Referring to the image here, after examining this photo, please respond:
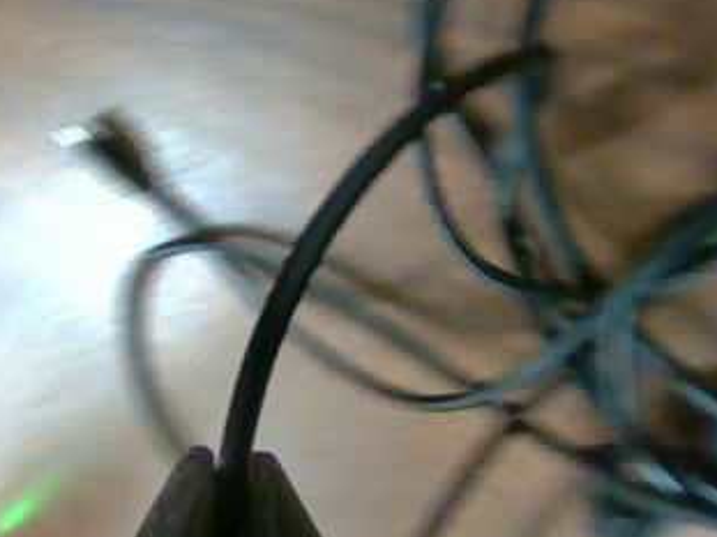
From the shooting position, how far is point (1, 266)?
26.8 centimetres

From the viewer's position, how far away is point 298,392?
21.5cm

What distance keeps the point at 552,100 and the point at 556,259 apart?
3.3 cm

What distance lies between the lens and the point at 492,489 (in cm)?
19.5

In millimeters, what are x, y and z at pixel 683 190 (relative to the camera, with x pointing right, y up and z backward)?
(58, 15, -146)

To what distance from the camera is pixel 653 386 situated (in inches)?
6.45

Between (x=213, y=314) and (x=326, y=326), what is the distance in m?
0.040

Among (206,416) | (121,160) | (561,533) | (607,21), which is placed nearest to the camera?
(607,21)

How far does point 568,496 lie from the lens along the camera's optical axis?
0.185 metres

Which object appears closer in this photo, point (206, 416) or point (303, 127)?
point (303, 127)

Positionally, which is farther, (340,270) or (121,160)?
(121,160)

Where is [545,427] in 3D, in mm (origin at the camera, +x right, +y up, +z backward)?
(41, -35, -180)

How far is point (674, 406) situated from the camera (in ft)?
0.536

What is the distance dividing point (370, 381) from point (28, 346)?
0.153m

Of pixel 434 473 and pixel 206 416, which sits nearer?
pixel 434 473

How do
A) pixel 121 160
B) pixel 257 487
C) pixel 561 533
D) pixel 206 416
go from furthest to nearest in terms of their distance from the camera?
pixel 206 416 → pixel 121 160 → pixel 561 533 → pixel 257 487

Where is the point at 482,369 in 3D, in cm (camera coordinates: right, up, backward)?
(2.8, -2.3, -18.2)

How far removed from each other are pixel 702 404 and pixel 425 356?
5.8 cm

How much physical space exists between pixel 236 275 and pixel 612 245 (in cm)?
9.9

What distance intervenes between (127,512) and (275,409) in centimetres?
10.7

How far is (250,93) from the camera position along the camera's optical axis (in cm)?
18.2

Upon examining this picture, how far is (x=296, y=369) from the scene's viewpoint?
8.35 inches

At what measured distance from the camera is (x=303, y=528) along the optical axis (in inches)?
2.89
